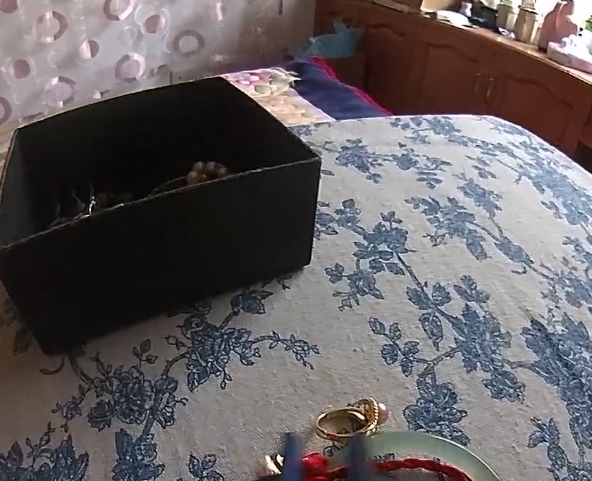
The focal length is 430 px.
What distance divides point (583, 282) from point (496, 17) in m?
1.76

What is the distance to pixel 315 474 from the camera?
11.3 centimetres

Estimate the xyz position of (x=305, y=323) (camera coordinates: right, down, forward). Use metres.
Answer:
(0.004, 0.034, 0.175)

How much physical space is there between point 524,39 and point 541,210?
154.2cm

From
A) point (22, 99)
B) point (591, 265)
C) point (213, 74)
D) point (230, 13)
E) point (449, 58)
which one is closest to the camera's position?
point (591, 265)

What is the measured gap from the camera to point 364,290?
0.19m

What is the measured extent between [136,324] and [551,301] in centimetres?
20.0

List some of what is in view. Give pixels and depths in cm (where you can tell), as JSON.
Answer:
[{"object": "wooden cabinet", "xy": [500, 71], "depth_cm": 127.2}, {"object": "black box", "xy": [156, 212], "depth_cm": 14.5}, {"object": "pale green jade bangle", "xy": [479, 479]}, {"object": "red cord bracelet", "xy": [395, 467]}]

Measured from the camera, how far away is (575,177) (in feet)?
1.05

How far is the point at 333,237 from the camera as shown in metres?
0.22

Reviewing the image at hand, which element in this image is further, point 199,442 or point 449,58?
point 449,58

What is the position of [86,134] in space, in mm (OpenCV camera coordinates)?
(-120, -66, 226)

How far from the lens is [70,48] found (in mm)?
1622

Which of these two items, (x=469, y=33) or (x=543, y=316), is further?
(x=469, y=33)

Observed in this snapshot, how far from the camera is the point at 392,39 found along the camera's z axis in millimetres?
1673

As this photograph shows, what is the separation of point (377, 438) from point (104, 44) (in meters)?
2.06

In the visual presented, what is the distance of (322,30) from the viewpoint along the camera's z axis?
2064mm

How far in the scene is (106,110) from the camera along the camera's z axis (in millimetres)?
227
